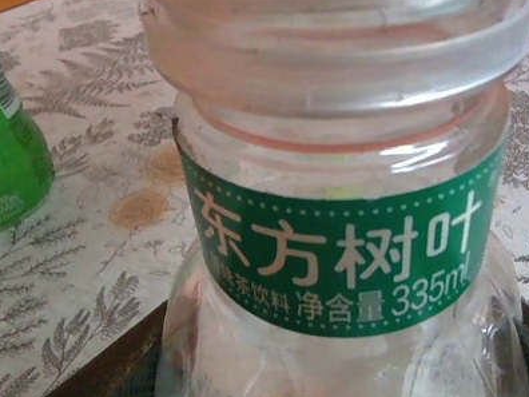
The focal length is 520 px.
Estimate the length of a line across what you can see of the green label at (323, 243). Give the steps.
True size: about 4.0 cm
Opposite edges: (201, 247), (486, 239)
Apparent size = sqrt((486 - 201)^2 + (247 - 239)^2) = 285 px
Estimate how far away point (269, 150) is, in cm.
6.0
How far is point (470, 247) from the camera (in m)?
0.07
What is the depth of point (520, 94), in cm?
36.1
